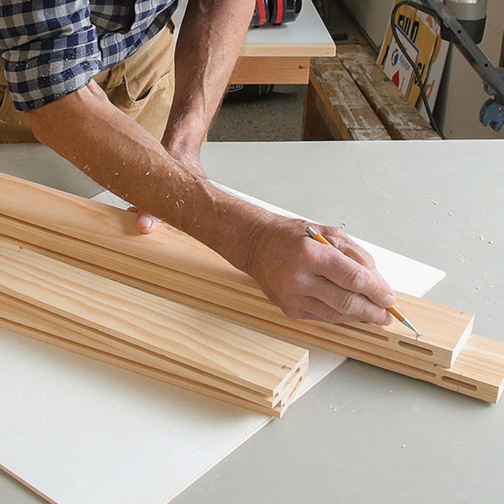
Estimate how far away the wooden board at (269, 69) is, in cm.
269.7
